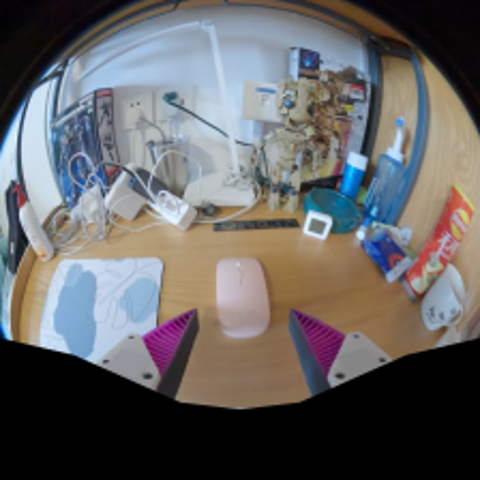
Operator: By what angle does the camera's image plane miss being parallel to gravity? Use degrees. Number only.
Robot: 44
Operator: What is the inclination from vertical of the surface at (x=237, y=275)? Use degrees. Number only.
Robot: 88
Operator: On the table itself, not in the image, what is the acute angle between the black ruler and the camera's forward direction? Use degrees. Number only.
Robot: 83
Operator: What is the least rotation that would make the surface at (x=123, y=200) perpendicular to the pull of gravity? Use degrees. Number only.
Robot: 88
